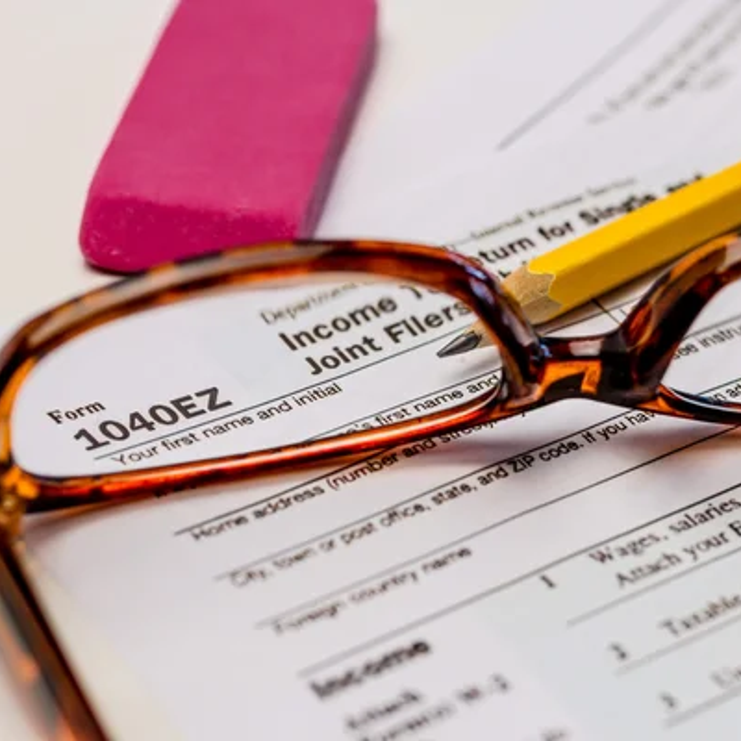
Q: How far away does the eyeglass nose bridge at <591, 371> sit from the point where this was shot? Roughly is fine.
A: approx. 12 in
